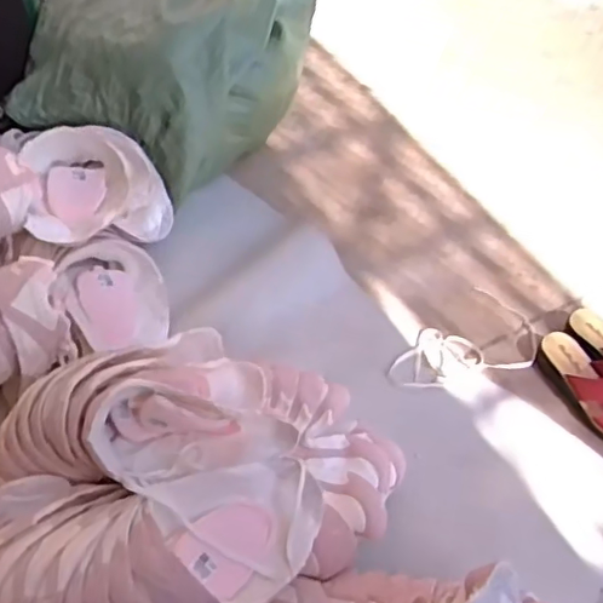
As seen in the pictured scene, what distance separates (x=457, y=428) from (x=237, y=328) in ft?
1.231

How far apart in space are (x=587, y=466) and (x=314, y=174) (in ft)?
2.470

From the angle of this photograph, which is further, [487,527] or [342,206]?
[342,206]

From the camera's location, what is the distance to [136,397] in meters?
0.731

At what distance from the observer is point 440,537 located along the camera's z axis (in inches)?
36.49

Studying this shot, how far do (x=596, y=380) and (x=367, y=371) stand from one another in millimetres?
349

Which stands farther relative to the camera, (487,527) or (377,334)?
(377,334)

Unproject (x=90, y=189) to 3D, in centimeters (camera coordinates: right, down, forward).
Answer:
(-31.9, -16.3, 107.0)

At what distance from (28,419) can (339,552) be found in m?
0.387

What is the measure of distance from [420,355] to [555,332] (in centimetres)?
23.5

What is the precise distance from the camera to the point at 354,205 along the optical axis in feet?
4.445

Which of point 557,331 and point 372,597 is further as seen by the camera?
point 557,331

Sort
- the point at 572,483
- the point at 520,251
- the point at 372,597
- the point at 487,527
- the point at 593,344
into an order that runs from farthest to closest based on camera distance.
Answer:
the point at 520,251 → the point at 593,344 → the point at 572,483 → the point at 487,527 → the point at 372,597

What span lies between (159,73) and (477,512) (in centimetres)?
82.2

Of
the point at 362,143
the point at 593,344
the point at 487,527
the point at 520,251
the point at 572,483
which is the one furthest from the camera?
the point at 362,143

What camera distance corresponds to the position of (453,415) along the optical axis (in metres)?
1.013

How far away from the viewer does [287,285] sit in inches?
45.74

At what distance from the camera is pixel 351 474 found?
0.828m

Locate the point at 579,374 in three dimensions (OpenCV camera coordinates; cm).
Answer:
(43.3, 11.8, 106.8)

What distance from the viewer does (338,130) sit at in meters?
1.498

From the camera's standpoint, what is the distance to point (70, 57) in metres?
1.183

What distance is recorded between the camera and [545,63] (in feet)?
6.108

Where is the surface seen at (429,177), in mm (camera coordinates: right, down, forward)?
(253, -236, 1412)
